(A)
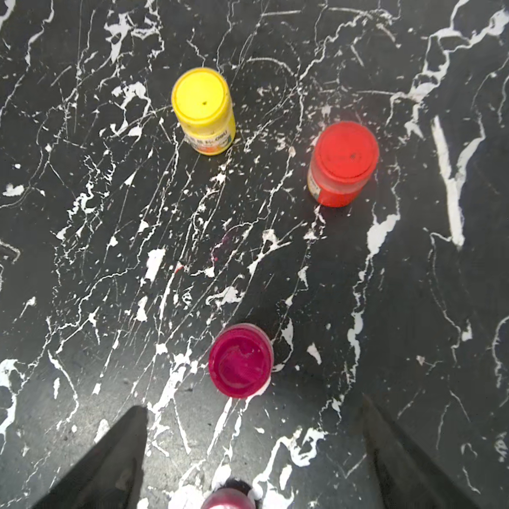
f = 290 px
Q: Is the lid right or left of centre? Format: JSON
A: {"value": "right"}
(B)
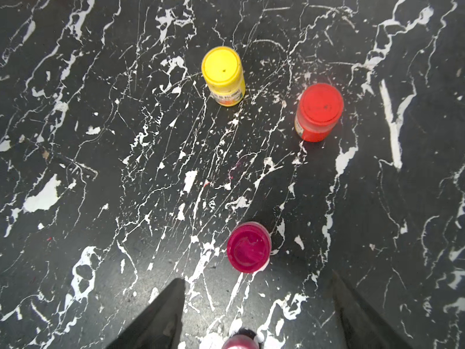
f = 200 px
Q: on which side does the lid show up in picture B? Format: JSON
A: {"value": "right"}
